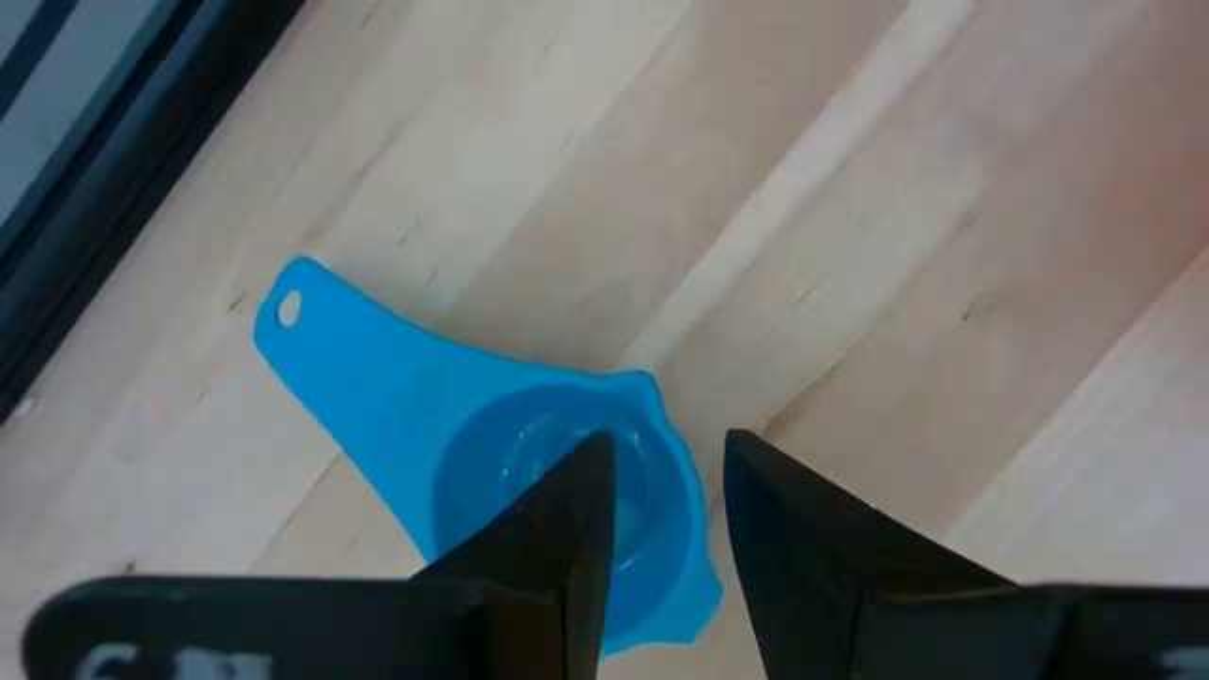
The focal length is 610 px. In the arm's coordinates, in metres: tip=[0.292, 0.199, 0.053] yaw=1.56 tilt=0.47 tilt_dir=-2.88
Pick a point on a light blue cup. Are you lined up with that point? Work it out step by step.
Light blue cup: at (450, 418)
Spot straight below the gripper: (677, 437)
Error right in the image: about -0.054 m
Error up in the image: about 0.005 m
Image right, in the arm's axes = (cos(yaw), sin(yaw)) = (cos(1.56), sin(1.56)) = (0.011, 1.000)
Image up, in the arm's axes = (-sin(yaw), cos(yaw)) = (-1.000, 0.011)
Move = error right * image right + error up * image up = -0.054 * (0.011, 1.000) + 0.005 * (-1.000, 0.011) = (-0.006, -0.054) m
Target = tip + move = (0.292, 0.199) + (-0.006, -0.054) = (0.286, 0.145) m
Distance to move = sqrt((-0.006)^2 + (-0.054)^2) = 0.054 m
Lined up (within 0.02 m)? 0.054 >= 0.02, so no
